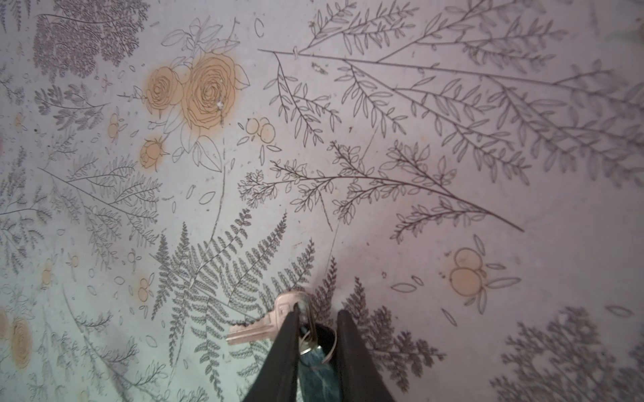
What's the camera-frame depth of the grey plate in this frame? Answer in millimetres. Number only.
not in frame
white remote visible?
no
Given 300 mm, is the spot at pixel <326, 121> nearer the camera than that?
yes
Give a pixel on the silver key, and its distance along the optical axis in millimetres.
<254, 331>, 114 mm
